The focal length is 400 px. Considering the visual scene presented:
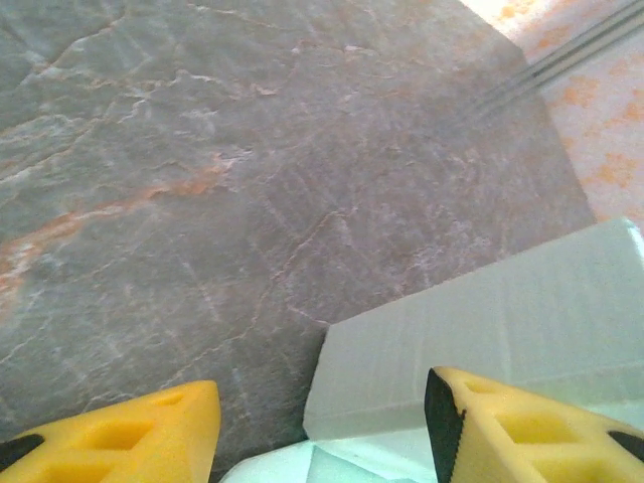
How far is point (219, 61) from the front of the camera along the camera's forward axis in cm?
16.7

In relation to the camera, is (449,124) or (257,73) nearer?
(257,73)

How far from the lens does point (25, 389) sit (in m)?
0.091

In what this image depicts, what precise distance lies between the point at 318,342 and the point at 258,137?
0.290 feet

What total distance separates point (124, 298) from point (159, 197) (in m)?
0.035

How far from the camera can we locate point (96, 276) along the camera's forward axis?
0.109 m

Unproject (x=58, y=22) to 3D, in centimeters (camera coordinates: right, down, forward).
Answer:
(-8.3, -7.1, 12.6)

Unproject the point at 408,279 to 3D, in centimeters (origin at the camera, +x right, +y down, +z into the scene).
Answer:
(4.7, 1.9, 20.5)

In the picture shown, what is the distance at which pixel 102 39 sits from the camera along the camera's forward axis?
0.134 m

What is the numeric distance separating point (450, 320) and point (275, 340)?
61 mm

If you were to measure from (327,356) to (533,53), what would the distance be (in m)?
0.685

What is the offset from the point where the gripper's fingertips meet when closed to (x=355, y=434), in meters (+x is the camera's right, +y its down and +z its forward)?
(0.010, 0.022, 0.024)

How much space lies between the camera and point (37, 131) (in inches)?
4.38

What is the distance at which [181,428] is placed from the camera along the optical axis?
71 mm

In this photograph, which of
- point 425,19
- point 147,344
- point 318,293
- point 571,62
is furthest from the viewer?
point 571,62

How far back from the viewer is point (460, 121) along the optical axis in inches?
12.98

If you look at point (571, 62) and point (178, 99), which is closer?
point (178, 99)

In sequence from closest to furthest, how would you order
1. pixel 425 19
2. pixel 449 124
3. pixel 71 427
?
pixel 71 427 < pixel 449 124 < pixel 425 19

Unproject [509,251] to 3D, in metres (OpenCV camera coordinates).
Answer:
(0.150, 0.007, 0.307)

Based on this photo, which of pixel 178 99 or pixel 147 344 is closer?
pixel 147 344

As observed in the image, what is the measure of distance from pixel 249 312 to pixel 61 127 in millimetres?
81

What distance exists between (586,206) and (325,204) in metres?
0.504

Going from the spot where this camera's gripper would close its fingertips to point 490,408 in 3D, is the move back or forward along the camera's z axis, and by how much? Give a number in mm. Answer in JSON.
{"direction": "back", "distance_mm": 23}

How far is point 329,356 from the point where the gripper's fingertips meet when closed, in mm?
51

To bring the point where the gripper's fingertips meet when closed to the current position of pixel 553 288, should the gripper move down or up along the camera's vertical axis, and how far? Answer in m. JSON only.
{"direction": "up", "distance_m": 0.023}

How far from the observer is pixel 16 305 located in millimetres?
95

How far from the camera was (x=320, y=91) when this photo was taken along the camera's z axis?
209mm
